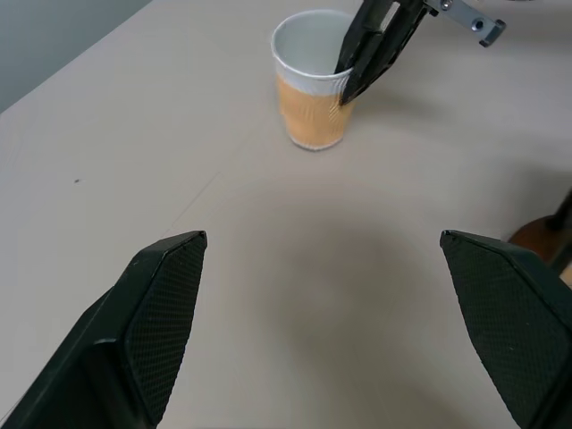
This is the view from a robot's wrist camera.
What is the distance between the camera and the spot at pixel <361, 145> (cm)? Approximately 31.0 centimetres
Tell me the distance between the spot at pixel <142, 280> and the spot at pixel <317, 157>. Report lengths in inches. Approximately 10.3 inches
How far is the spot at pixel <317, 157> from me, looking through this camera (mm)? Approximately 316 millimetres
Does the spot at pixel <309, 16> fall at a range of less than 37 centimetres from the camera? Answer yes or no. Yes
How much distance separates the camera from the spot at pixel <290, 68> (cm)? Approximately 24.6 centimetres
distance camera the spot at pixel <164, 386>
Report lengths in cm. Approximately 7.2 centimetres
